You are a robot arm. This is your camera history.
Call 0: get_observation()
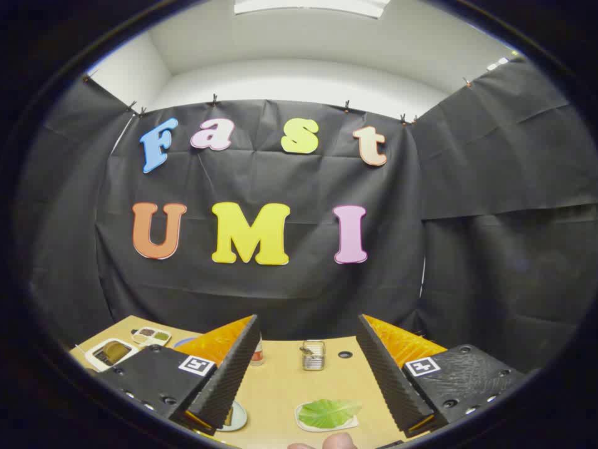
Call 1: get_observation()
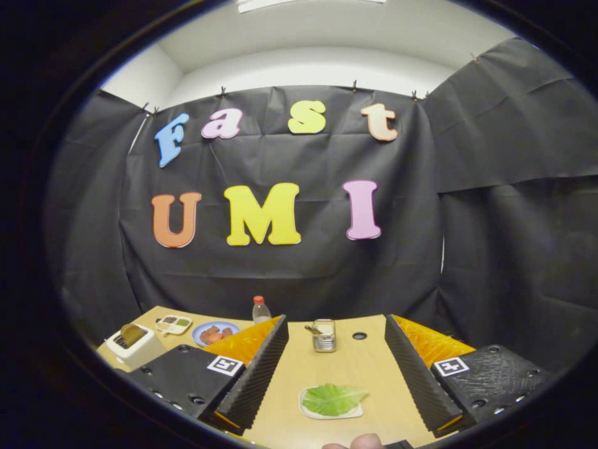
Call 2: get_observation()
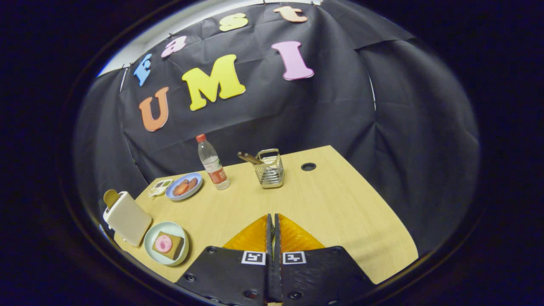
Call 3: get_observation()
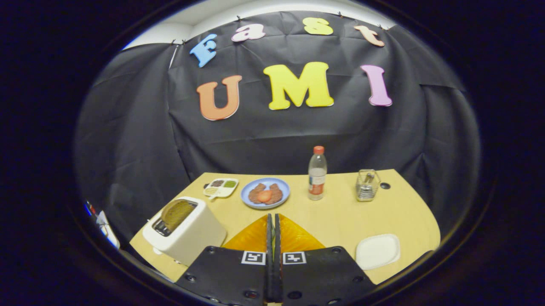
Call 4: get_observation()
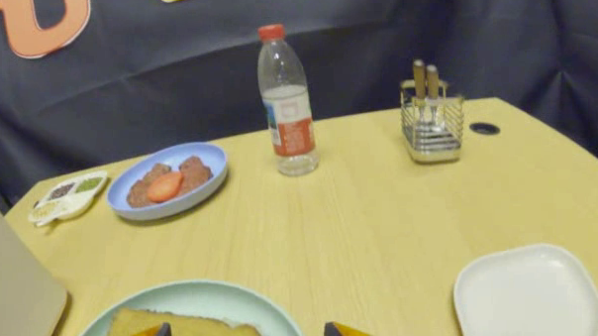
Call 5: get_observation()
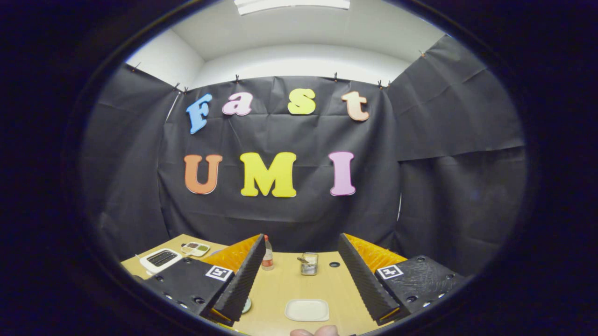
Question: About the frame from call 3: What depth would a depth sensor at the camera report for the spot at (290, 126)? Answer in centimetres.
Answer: Approximately 76.0 cm.

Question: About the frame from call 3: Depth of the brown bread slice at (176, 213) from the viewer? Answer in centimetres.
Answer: I'd say 22.2 cm.

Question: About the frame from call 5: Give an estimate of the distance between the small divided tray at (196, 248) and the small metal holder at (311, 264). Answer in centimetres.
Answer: Estimated: 67.2 cm.

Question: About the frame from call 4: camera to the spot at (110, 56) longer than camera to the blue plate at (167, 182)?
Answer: Yes.

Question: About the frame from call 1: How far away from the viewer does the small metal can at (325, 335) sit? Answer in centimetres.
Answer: Depth: 57.1 cm.

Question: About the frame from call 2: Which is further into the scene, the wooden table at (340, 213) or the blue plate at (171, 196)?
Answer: The blue plate is further away.

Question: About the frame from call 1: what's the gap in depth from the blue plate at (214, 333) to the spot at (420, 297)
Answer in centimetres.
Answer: Something like 23.2 cm.

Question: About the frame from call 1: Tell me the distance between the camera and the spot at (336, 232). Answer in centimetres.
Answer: That's 92.7 cm.

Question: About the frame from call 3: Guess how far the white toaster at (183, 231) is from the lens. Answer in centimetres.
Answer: Its depth is about 19.1 cm.

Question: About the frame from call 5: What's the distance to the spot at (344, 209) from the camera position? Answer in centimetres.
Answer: 93.8 cm from the camera.

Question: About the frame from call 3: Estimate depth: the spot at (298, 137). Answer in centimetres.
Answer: Somewhere near 77.1 cm.

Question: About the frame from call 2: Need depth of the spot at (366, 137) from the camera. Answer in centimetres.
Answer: The depth is 71.3 cm.

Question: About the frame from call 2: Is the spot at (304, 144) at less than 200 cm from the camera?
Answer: Yes.

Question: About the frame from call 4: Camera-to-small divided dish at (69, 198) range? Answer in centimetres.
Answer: Approximately 49.5 cm.

